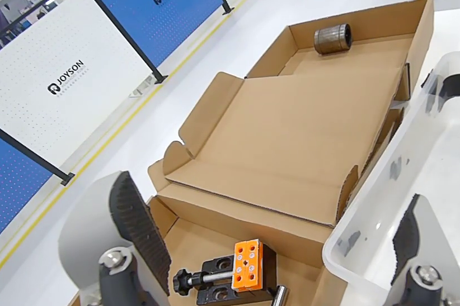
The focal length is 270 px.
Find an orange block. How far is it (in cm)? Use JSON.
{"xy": [249, 253], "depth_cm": 31.4}
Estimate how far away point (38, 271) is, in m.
1.76
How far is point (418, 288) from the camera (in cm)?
7.6
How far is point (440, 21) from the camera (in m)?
0.51
